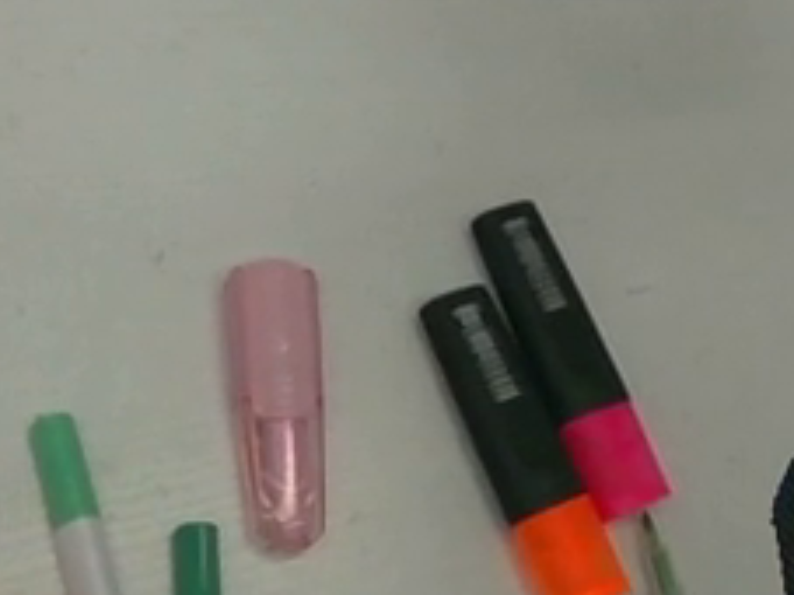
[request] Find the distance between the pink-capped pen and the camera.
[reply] 40 cm
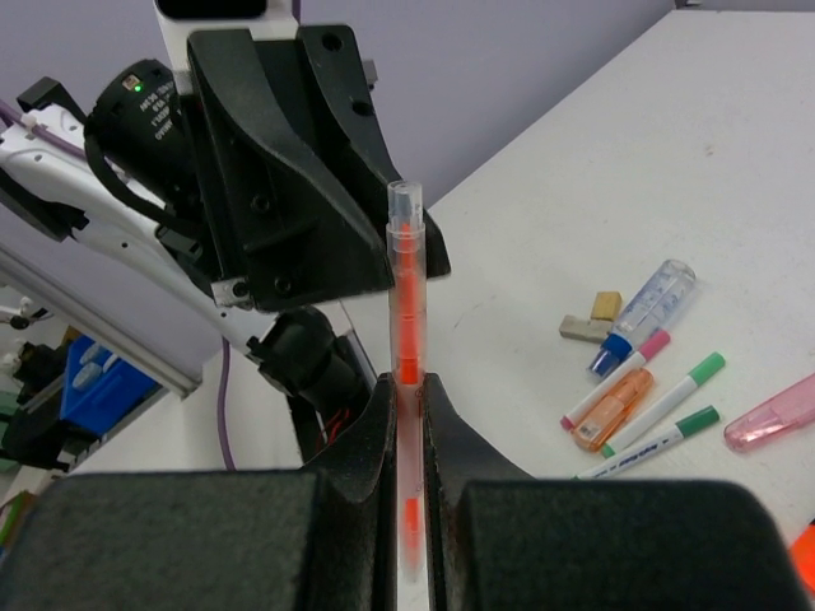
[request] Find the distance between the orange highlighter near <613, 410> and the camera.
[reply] 41 cm
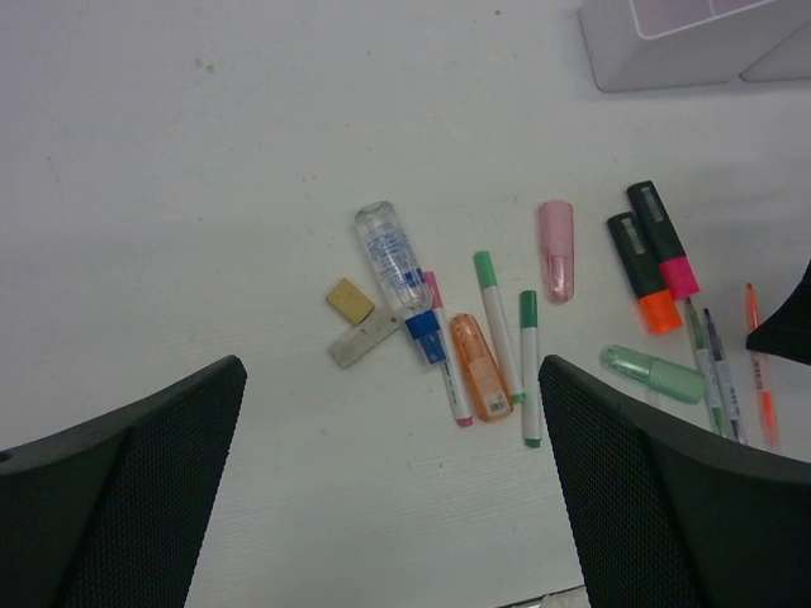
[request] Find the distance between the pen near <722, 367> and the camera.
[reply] 41 cm
